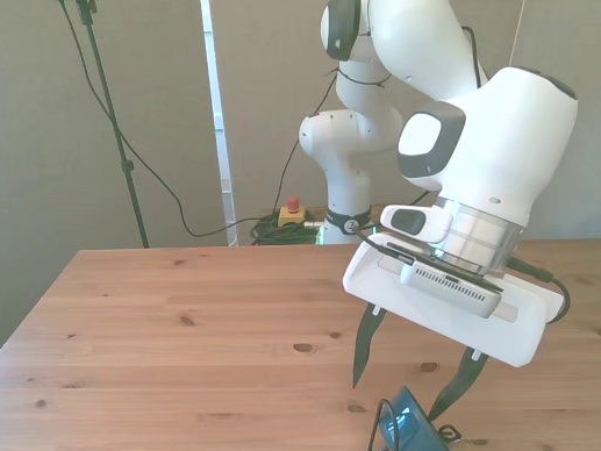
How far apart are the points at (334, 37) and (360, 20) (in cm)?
4.9
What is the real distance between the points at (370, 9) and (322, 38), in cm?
14.4
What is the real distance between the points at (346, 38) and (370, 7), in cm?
9.6
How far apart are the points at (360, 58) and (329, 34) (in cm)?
7.1
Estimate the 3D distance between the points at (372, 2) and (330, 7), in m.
0.12
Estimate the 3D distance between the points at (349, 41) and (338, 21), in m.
0.03
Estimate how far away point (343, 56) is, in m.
0.77
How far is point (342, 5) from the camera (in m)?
0.72
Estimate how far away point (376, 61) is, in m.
0.79
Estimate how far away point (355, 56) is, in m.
0.77
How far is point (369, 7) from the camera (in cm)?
64.6
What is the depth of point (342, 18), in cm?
72.1
